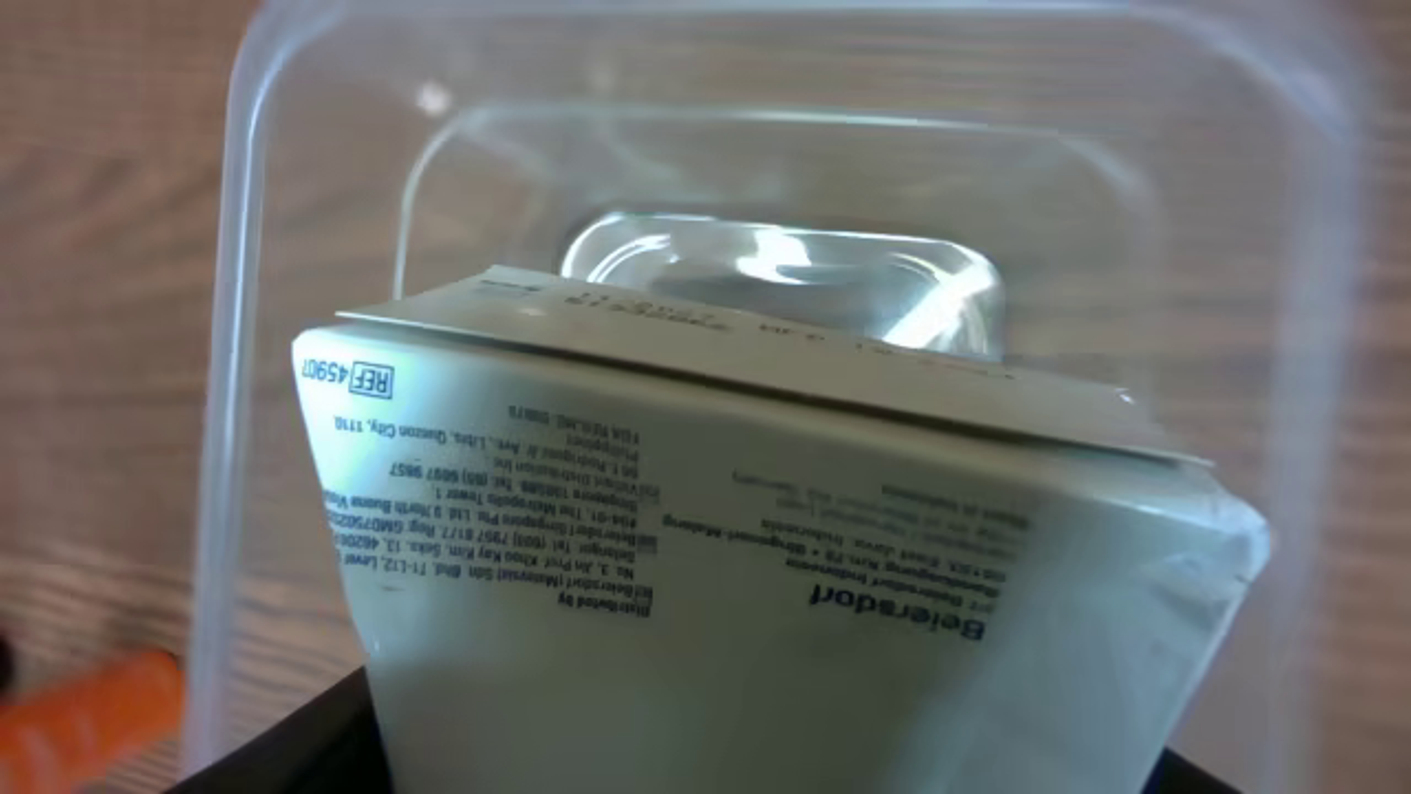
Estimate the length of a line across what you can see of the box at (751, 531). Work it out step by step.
True size ≈ 7.3 cm
Edges: (332, 528), (1267, 535)
Size in pixels = sqrt((1267 - 332)^2 + (535 - 528)^2) = 935 px
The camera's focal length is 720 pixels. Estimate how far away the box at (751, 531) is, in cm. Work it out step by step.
Depth = focal length * true size / size in pixels = 720 * 7.3 / 935 = 5.6 cm
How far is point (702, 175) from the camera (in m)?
0.18
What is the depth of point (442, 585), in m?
0.06
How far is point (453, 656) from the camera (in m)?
0.06
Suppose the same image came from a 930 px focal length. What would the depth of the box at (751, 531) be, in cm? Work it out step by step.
Depth = focal length * true size / size in pixels = 930 * 7.3 / 935 = 7.3 cm
